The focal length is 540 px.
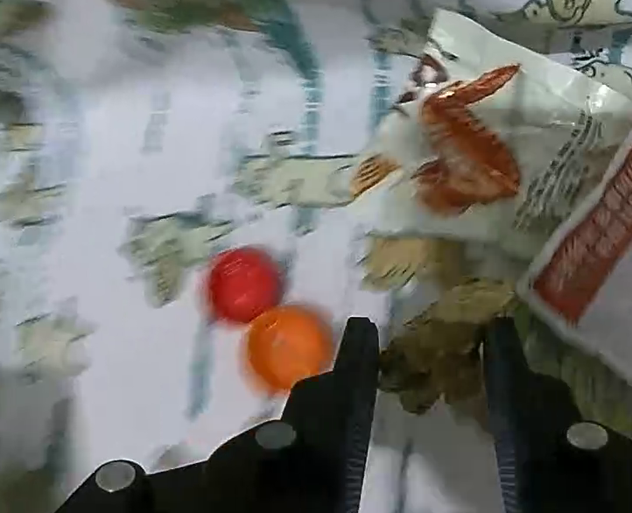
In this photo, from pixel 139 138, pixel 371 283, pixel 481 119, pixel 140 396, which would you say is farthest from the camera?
pixel 139 138

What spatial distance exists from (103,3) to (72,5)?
21 millimetres

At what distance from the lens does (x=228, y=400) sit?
199mm

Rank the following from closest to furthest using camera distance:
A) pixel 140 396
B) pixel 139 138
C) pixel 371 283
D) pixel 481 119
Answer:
pixel 481 119 < pixel 371 283 < pixel 140 396 < pixel 139 138

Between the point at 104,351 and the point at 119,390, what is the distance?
1.8cm

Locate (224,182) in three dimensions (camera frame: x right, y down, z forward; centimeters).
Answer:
(-3.9, -3.0, 22.1)

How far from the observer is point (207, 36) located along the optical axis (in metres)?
0.196

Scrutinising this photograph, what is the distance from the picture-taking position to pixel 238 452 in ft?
0.259

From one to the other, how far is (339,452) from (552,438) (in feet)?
0.107

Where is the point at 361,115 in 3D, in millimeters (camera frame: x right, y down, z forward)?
(17, -55, 207)

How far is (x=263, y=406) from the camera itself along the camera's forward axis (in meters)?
0.194

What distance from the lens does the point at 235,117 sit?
22.6 centimetres

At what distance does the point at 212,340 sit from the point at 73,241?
0.093 m

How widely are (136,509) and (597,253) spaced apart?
0.146 metres

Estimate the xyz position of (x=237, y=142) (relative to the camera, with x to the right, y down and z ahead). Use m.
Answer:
(-0.034, -0.047, 0.223)

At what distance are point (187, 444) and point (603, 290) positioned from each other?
162 millimetres

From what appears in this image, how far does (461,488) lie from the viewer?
0.165 meters

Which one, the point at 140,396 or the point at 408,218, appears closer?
the point at 408,218

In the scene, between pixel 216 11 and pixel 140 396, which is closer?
pixel 216 11

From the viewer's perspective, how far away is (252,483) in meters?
0.072

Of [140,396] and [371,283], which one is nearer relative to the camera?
[371,283]

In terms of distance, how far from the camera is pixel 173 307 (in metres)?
0.215

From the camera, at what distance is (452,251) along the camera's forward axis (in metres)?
0.184
